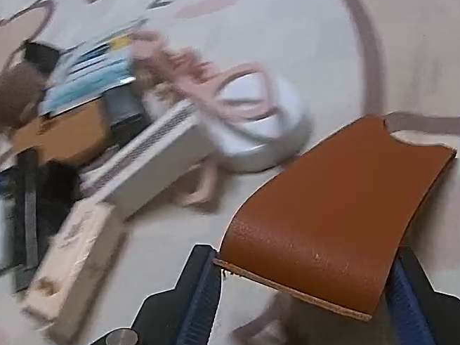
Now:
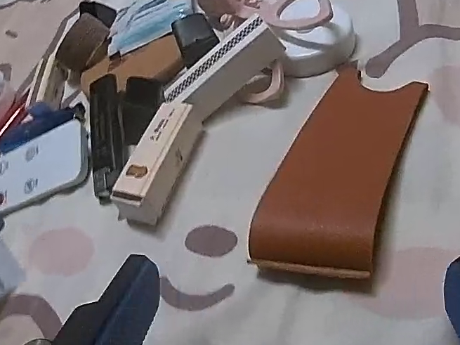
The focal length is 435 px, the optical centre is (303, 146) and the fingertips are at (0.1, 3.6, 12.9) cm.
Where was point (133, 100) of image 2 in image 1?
[47, 195]
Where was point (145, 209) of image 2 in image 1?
[58, 326]
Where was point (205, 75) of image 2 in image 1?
[128, 170]
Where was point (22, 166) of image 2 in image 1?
out of view
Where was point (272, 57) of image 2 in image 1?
[203, 154]
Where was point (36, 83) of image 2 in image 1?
out of view
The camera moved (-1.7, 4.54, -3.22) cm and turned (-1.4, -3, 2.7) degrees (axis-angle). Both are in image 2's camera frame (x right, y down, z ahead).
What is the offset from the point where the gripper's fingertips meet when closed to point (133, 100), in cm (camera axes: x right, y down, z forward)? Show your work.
Same point in image 1: (47, 195)
Lens distortion: too large to triangulate
Depth by eye ≈ 21.4 cm
Right of the camera ≈ -8.9 cm
Down from the camera ≈ -2.4 cm
From the fingertips = (right, down, depth) - fingertips = (-8.9, -2.4, 21.4) - (0.1, 3.6, 12.9) = (-9.0, -6.0, 8.5) cm
Would the fingertips close on that exact spot? no
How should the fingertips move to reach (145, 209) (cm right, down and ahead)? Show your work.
Same point in image 1: (58, 326)
Lens distortion: too large to triangulate
Depth by eye ≈ 17.8 cm
Right of the camera ≈ -6.9 cm
Down from the camera ≈ 2.7 cm
From the fingertips = (right, down, depth) - fingertips = (-6.9, 2.7, 17.8) - (0.1, 3.6, 12.9) = (-7.0, -0.9, 4.9) cm
Would the fingertips close on that exact spot? no
